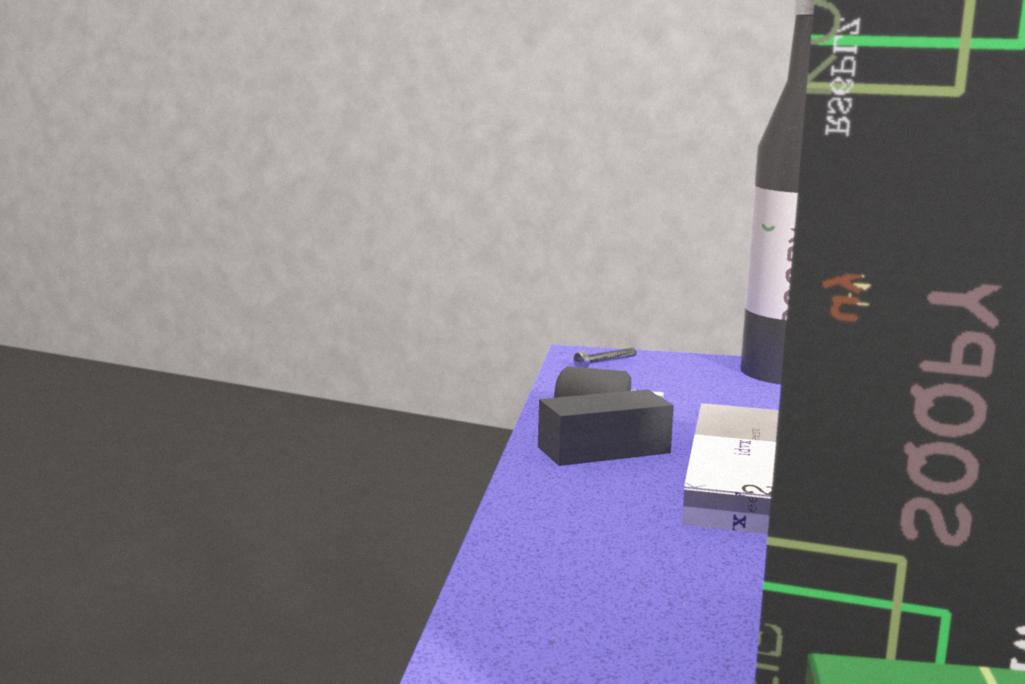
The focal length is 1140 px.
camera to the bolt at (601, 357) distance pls 0.71 m
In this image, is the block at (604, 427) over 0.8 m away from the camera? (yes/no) No
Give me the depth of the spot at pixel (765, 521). 0.47 m
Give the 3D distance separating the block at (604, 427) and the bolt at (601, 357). 0.17 m
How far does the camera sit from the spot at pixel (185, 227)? 3.65 m
